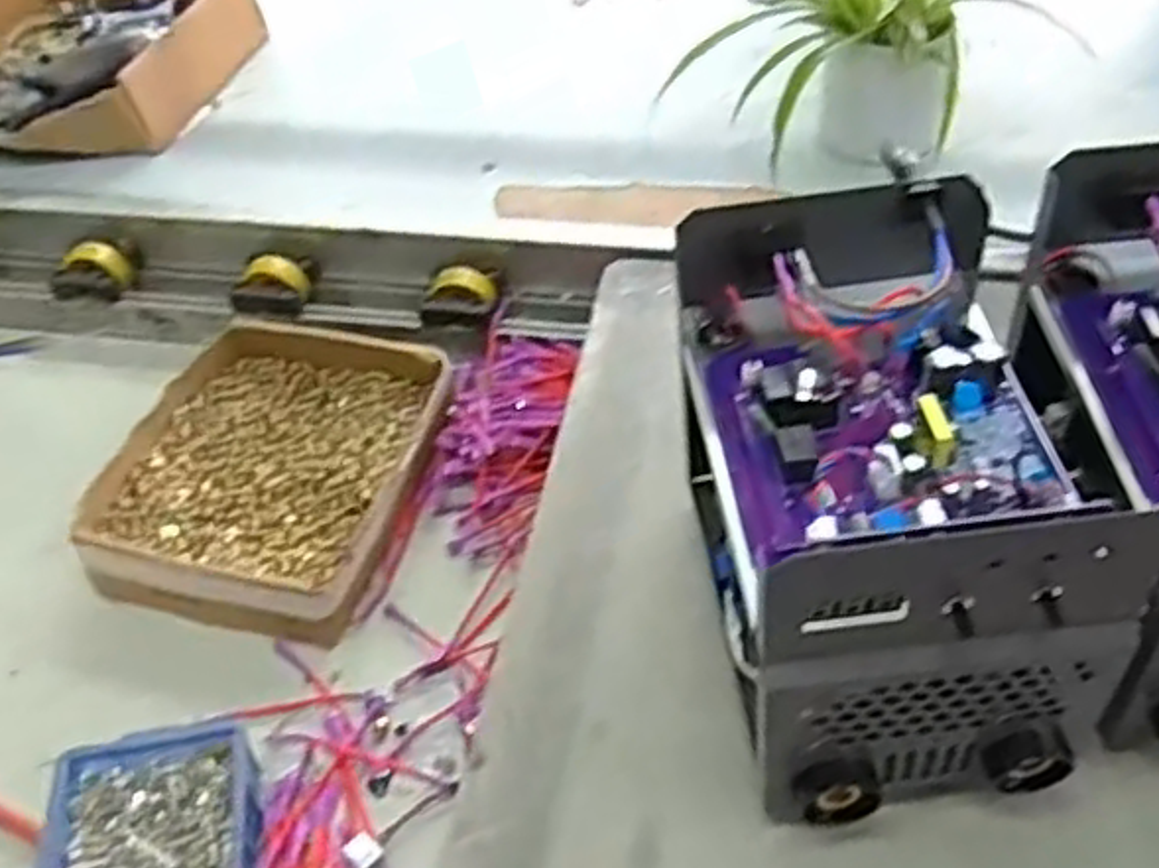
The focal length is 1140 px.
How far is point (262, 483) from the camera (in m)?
0.740
